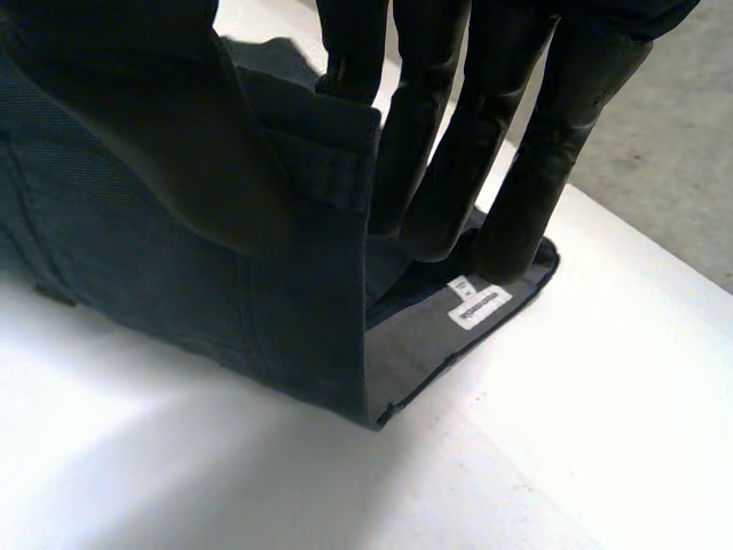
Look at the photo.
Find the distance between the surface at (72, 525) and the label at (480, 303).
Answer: 249 mm
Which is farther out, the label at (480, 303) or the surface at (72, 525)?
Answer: The more distant is the label at (480, 303).
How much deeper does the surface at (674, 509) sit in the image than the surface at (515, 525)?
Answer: I'd say 48 mm.
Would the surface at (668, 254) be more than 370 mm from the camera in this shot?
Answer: Yes.
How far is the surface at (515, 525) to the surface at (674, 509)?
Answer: I get 114 mm.
